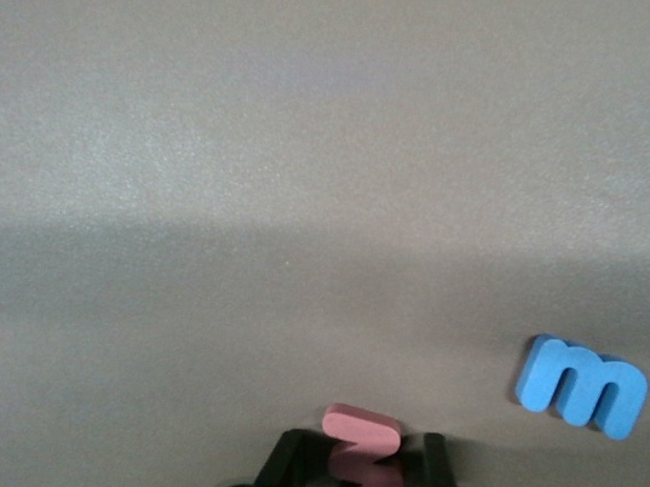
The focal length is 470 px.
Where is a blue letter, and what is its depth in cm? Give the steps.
Position in the image: (603, 387)
Opposite edges: (524, 367), (641, 407)
Size in the image = √((641 − 524)² + (407 − 367)²) = 124 px
Physical size ≈ 3.8 cm
Depth = focal length × physical size / size in the image = 470 × 3.8 / 124 = 14.4 cm
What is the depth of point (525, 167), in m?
0.14
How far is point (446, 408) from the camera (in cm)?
15.3
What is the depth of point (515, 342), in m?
0.15
